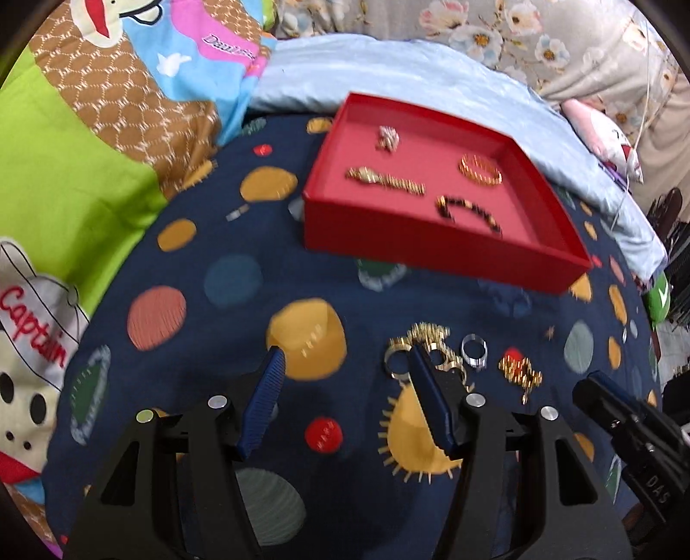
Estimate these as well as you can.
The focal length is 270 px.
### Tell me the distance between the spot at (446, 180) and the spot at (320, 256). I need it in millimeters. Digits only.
179

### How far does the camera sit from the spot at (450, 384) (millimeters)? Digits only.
85

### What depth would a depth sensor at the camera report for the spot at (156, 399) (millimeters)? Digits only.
115

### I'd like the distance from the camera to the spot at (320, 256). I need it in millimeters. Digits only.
184

